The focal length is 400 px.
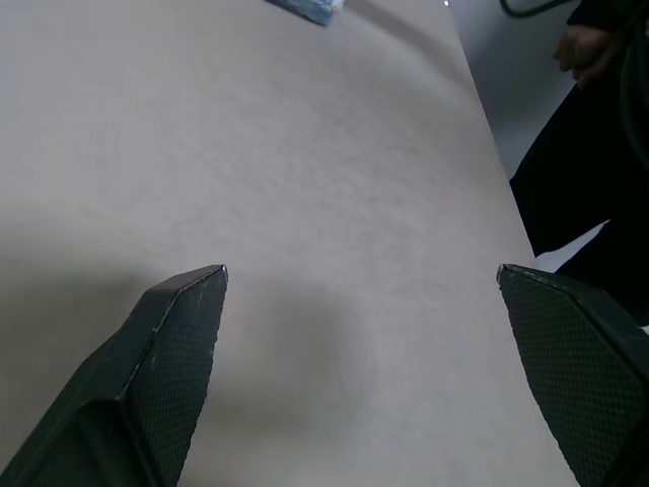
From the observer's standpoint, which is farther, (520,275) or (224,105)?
(224,105)

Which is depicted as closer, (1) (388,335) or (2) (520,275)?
(2) (520,275)

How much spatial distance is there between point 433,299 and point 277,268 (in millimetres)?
75

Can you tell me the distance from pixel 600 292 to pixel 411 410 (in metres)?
0.085

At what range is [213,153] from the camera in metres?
0.184

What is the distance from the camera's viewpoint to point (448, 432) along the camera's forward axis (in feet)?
0.457

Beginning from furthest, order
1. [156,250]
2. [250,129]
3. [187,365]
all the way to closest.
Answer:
[250,129] → [156,250] → [187,365]

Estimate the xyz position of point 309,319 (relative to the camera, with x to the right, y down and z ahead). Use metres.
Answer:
(-0.005, 0.027, 0.145)

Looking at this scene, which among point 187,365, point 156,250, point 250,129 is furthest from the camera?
point 250,129

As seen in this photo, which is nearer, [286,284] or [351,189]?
[286,284]

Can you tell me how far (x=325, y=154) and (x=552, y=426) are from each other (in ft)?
0.568

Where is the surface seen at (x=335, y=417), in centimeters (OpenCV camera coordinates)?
(0.3, 5.4, 12.5)

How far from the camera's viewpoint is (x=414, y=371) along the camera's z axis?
151 mm

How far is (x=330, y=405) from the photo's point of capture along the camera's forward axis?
0.126m

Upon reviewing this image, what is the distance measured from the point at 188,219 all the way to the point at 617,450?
140 mm

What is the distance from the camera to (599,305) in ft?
0.228

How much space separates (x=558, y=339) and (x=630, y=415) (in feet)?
0.064

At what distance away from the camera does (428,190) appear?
245 millimetres

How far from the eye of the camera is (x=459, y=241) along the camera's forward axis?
0.732ft

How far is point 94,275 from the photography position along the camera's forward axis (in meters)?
0.124

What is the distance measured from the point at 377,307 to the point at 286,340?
4.6 cm

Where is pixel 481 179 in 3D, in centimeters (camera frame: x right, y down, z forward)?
(11.5, -4.8, 29.1)

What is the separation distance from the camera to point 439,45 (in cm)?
49.1
